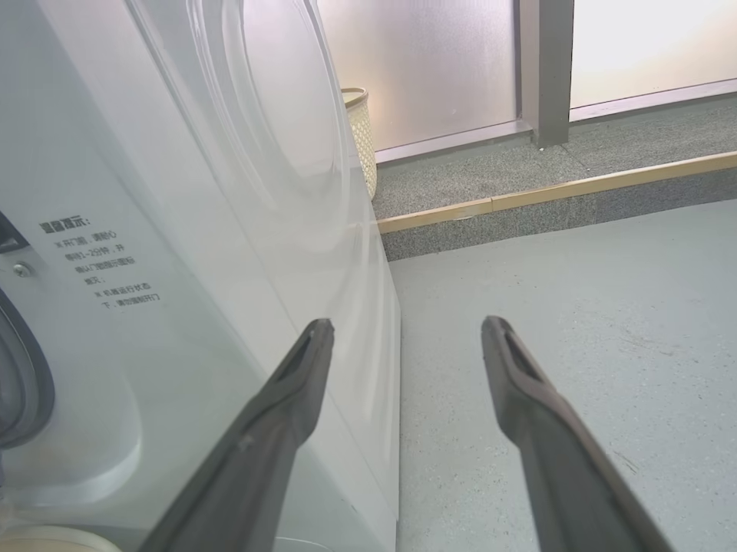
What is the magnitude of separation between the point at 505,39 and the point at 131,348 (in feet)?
3.505

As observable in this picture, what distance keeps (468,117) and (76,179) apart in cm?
105.7

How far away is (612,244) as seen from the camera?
2.619 ft

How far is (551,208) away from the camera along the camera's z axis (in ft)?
2.815

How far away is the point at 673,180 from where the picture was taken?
2.598 feet

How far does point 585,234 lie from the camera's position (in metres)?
0.854

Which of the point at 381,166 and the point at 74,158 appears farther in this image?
the point at 381,166

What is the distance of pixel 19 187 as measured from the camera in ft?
0.531

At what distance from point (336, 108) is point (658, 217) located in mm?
806

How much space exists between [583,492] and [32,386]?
1.126ft

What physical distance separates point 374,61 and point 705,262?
2.941ft

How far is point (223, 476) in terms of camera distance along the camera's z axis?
0.064m

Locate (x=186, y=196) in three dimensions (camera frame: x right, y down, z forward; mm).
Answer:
(-83, -36, 181)

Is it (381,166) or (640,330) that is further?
(381,166)

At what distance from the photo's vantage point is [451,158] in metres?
1.077

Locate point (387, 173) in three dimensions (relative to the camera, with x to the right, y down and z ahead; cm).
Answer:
(5.5, -30.2, 111.6)

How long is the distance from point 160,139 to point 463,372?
584 mm

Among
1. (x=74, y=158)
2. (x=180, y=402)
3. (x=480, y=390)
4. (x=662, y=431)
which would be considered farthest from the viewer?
(x=480, y=390)

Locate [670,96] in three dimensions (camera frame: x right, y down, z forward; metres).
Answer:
(0.833, -0.499, 0.947)

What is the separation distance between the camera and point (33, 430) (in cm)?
30.9

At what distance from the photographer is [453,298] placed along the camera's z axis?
31.55 inches

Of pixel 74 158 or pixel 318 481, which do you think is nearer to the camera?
pixel 74 158

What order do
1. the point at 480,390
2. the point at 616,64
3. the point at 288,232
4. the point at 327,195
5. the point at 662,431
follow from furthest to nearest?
1. the point at 616,64
2. the point at 480,390
3. the point at 662,431
4. the point at 327,195
5. the point at 288,232
